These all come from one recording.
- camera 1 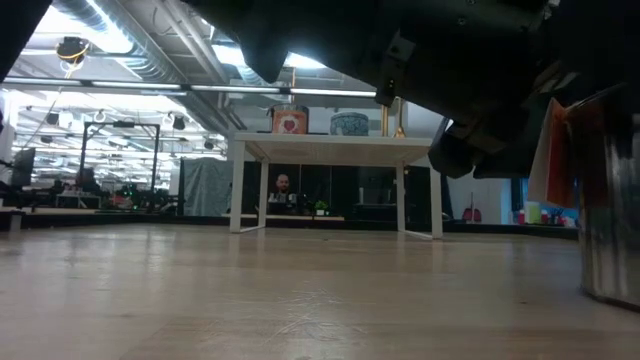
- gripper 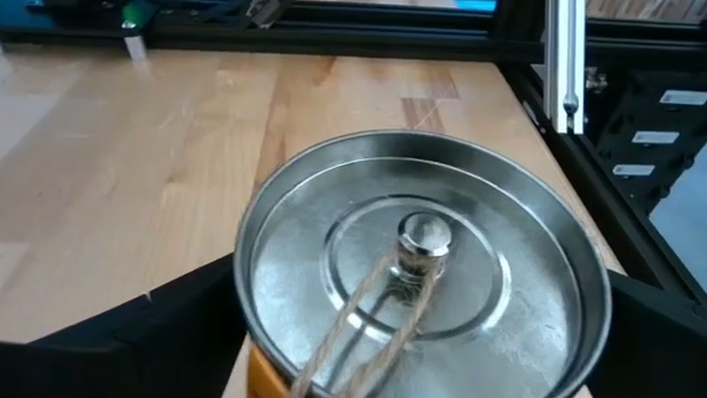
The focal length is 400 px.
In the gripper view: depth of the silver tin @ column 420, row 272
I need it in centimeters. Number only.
8.3
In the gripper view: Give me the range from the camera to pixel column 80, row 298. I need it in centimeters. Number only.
16.8
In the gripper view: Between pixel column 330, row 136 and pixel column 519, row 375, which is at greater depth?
pixel column 330, row 136
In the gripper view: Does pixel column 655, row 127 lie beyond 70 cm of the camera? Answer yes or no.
no
